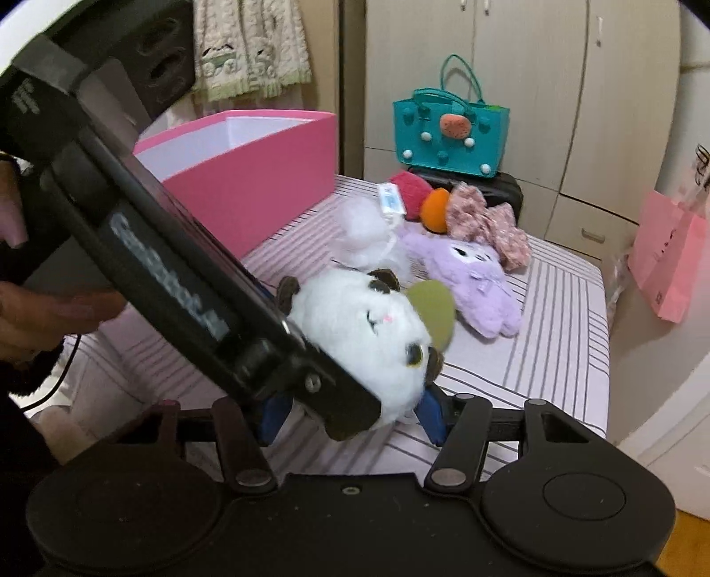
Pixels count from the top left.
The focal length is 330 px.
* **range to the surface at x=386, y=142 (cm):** 101.3
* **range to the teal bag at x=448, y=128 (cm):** 72.2
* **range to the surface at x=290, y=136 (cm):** 29.1
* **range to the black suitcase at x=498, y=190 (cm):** 78.6
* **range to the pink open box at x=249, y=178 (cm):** 26.8
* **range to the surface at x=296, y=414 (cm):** 18.8
